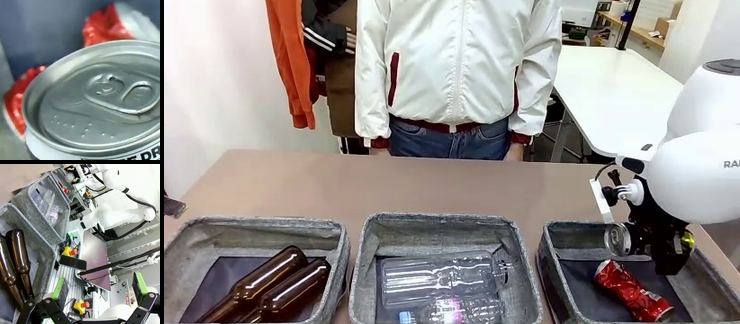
How far is the dark can at x=114, y=111 from me, looking through this camera in millimetres?
99
I need to know if pixel x=76, y=13 is closer than 150 mm to the camera. Return a boolean.
False
How far is the dark can at x=114, y=111 from pixel x=76, y=13 in millimetres?
113
What's farther from the viewpoint: pixel x=159, y=113 or pixel x=71, y=8?
pixel x=71, y=8
What's the distance between pixel x=81, y=100 and pixel x=71, y=8 in millimetres?
103
Is pixel x=2, y=122 set back farther from the camera than pixel x=31, y=107? Return a boolean.
True
What distance is pixel x=81, y=100 from the camera at in millimetres?
108
